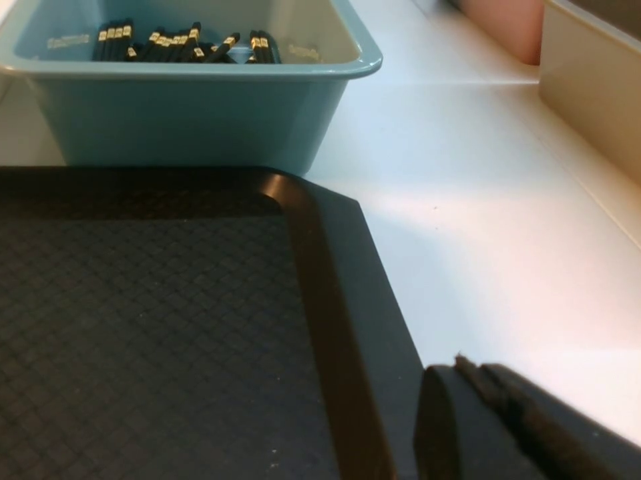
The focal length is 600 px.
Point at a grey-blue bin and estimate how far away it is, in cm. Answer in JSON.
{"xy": [135, 114], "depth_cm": 36.0}
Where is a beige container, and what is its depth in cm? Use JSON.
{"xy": [601, 54], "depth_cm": 41.9}
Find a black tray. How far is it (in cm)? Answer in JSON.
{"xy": [81, 324], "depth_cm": 30.1}
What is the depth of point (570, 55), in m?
0.456
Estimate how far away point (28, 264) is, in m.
0.335
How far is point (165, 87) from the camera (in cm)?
34.2
